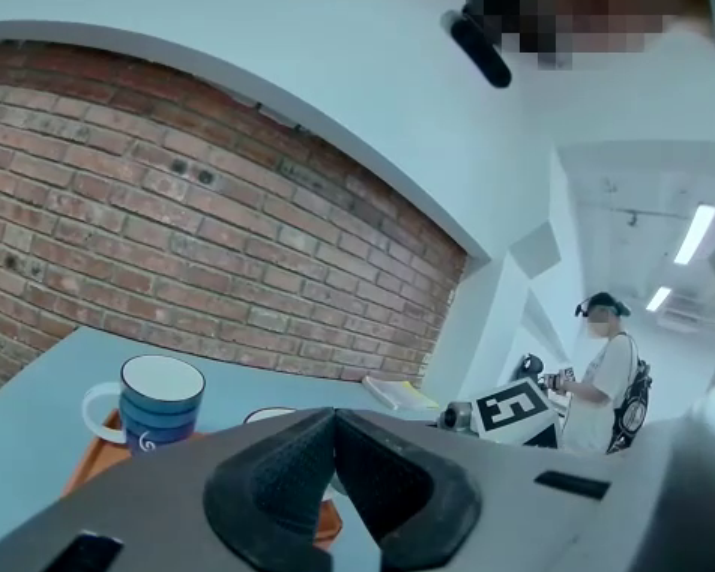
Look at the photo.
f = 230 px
Q1. what is distance of the blue cup at (161, 401) to the camera
A1. The depth is 0.119 m.

Q2. what is distance of the surface at (401, 252) to the camera
A2. The depth is 0.813 m.

Q3. what is distance of the surface at (217, 174) to the camera
A3. The depth is 0.457 m.

Q4. what is distance of the surface at (235, 158) to the camera
A4. The depth is 0.473 m.

Q5. what is distance of the surface at (215, 186) to the camera
A5. The depth is 0.460 m.

